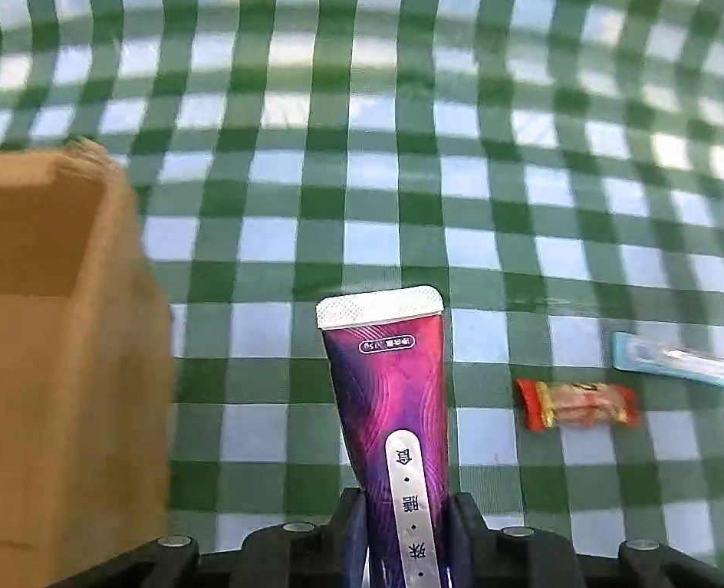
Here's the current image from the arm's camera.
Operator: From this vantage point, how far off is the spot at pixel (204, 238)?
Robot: about 344 mm
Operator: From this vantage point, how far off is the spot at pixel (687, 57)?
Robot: about 429 mm
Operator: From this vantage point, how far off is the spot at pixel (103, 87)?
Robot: about 410 mm
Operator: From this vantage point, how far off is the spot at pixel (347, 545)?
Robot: about 100 mm
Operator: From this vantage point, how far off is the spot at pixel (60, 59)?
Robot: about 413 mm
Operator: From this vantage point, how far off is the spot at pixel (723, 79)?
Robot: about 438 mm
